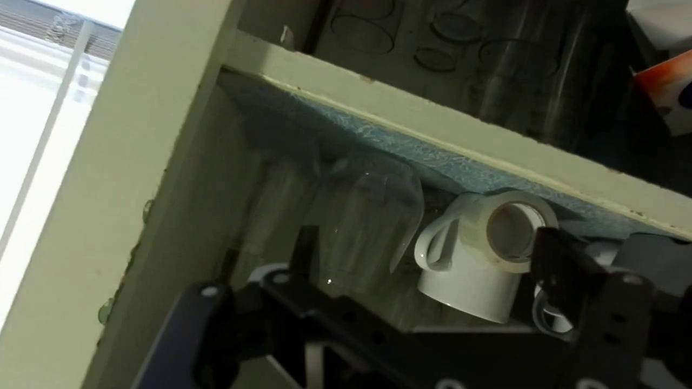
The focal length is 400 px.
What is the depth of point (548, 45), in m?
0.506
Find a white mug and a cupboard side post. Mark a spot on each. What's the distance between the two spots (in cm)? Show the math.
White mug: pixel (470, 292), depth: about 32.0 cm
Cupboard side post: pixel (157, 151), depth: about 20.1 cm
Offset across the image: about 21.9 cm
Depth offset = 32.0 - 20.1 = 11.9 cm
Total distance = sqrt(offset across the image^2 + depth offset^2) = sqrt(21.9^2 + 11.9^2) = 24.9 cm
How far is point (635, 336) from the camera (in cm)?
8.5
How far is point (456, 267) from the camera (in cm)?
32.8
